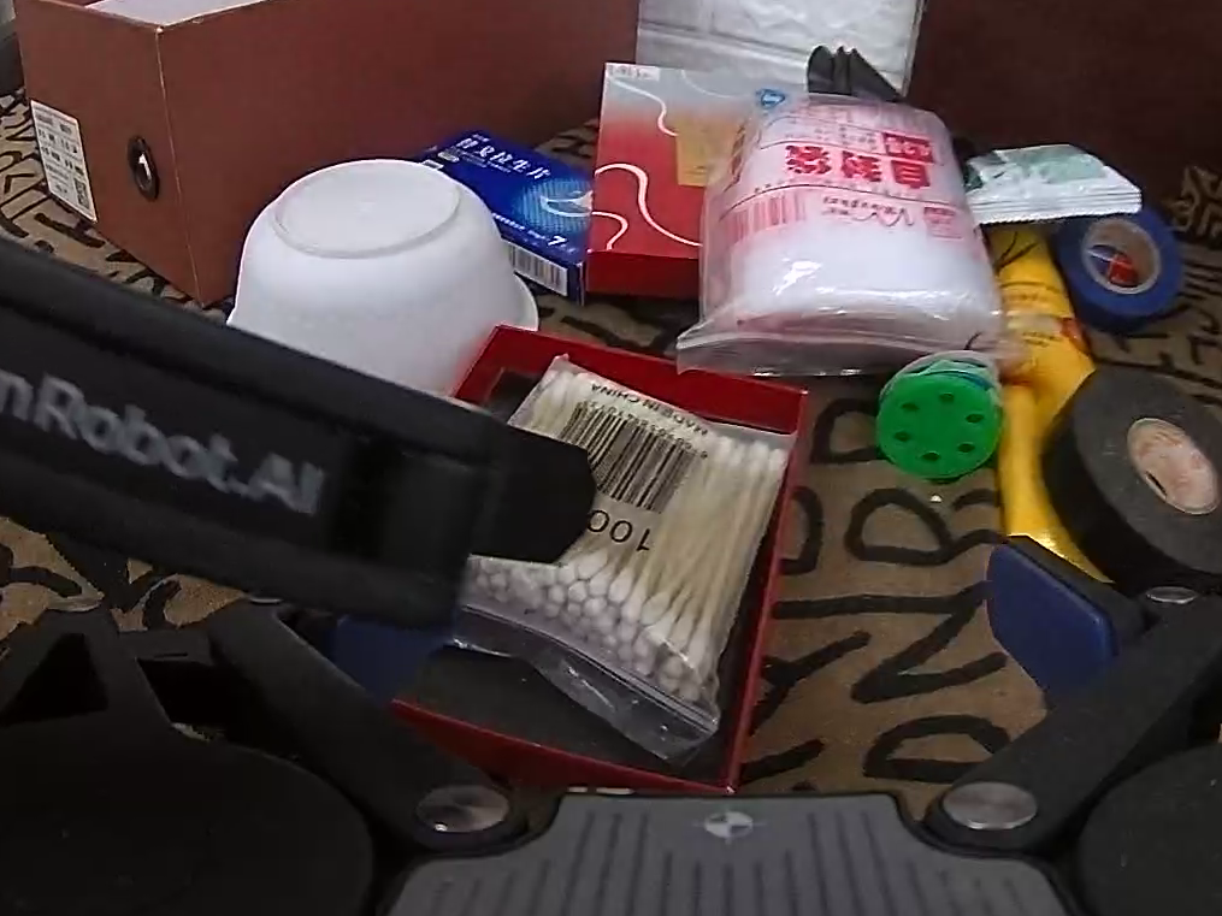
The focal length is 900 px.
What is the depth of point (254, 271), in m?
0.257
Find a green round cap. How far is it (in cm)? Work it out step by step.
Position in the image: (939, 424)
Opposite edges: (875, 418), (1002, 418)
Apparent size = 1002 - 875 = 127 px
Physical size ≈ 3.8 cm
Distance from the camera = focal length * physical size / apparent size = 900 * 3.8 / 127 = 26.9 cm
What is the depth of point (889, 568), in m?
0.236
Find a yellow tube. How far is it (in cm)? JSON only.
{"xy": [1033, 297], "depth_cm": 31.0}
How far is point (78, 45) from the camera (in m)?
0.275
